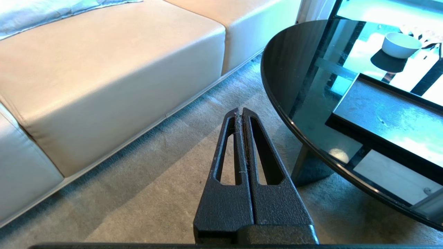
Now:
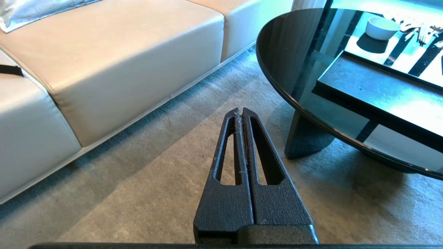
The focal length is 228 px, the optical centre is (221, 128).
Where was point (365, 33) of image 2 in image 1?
[381, 50]
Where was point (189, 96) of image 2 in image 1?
[187, 112]
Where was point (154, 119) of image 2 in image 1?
[148, 138]
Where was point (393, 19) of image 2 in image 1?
[411, 34]
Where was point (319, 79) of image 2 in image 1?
[334, 110]
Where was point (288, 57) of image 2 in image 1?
[298, 81]
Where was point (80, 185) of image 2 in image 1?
[63, 217]
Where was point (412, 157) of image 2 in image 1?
out of view
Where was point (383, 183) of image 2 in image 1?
[399, 215]
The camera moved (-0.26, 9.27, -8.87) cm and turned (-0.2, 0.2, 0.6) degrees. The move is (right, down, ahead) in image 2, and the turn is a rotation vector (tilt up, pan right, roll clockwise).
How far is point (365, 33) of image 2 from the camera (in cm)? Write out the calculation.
Match in image 1: (381, 50)
Lens distortion: small
With the camera's turn undone = (381, 50) rotated by (0.2, -0.2, -0.6) degrees = (379, 48)
Shift in y = 48 − 33 = 15 px
Pixels from centre = 48 − 128 = -80 px
Depth = (focal length × move down − pixels from centre × move ahead) / shift = (228 × 9.27 − (-80) × (-8.87)) / 15 = (2113.56 − 709.6) / 15 = 1403.96 / 15 = 93.6 cm
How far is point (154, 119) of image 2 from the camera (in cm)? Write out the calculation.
Match in image 1: (148, 138)
Lens distortion: small
With the camera's turn undone = (148, 138) rotated by (0.2, -0.2, -0.6) degrees = (147, 138)
Shift in y = 138 − 119 = 19 px
Pixels from centre = 138 − 128 = 10 px
Depth = (focal length × move down − pixels from centre × move ahead) / shift = (228 × 9.27 − 10 × (-8.87)) / 19 = (2113.56 − (-88.7)) / 19 = 2202.26 / 19 = 115.9 cm
